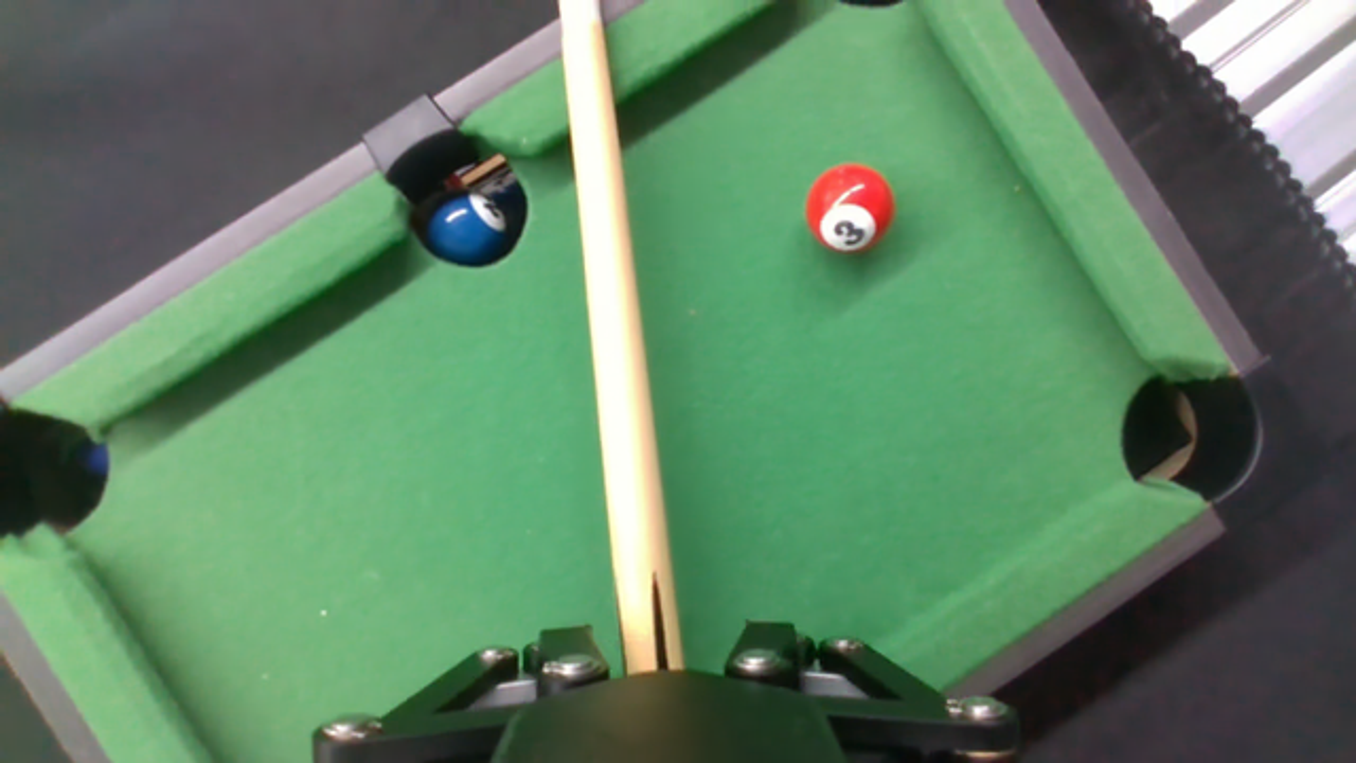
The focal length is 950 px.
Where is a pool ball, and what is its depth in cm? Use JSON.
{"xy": [852, 208], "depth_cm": 26.6}
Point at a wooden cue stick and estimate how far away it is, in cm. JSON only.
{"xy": [617, 318], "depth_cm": 26.1}
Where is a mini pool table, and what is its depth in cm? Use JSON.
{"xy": [956, 444], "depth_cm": 29.0}
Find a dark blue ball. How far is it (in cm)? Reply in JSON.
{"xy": [471, 219], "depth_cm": 28.9}
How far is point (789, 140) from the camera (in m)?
0.290
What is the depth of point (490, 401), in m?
0.285
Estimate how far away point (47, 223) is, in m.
0.331
